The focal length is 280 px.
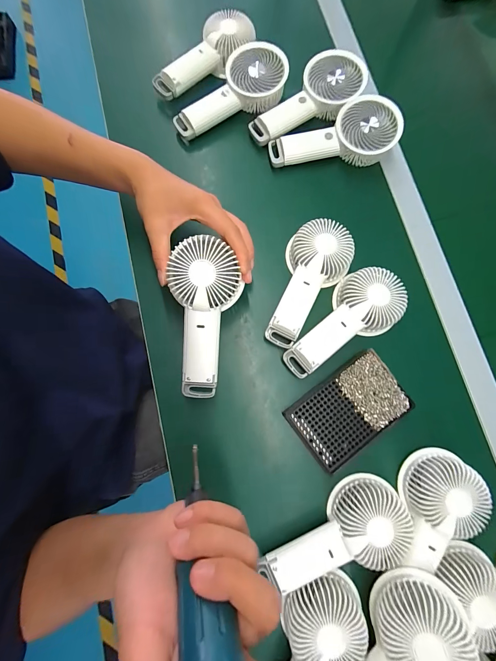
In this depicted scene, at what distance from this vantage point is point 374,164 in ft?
1.35

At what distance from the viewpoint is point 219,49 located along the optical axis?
0.43 m

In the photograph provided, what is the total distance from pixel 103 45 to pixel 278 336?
1224 mm

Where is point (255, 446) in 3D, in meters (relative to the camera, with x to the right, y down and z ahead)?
(0.010, 0.149, 0.355)

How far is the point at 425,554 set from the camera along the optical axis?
0.30 meters

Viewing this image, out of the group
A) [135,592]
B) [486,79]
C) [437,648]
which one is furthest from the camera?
[486,79]

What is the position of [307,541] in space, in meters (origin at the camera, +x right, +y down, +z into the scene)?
(0.066, 0.234, 0.305)

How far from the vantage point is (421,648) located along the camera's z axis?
25.3 cm

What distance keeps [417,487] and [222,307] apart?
0.31m

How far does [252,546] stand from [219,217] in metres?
0.28

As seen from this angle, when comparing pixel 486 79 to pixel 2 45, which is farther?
pixel 2 45

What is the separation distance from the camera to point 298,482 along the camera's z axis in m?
0.34

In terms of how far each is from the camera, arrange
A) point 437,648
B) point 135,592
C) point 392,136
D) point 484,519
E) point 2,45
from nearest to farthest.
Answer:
point 135,592
point 437,648
point 484,519
point 392,136
point 2,45

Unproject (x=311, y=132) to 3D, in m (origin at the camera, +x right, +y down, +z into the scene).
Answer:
(0.094, -0.290, 0.404)

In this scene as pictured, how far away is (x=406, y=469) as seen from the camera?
33.3 cm

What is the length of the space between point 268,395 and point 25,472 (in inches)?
10.38

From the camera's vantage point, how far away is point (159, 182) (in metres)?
0.30

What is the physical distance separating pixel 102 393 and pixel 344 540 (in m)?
0.33

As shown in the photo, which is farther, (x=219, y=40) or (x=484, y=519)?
(x=219, y=40)

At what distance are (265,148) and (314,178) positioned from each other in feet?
0.29

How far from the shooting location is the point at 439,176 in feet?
2.54

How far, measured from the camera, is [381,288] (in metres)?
0.34

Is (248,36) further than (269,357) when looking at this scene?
Yes
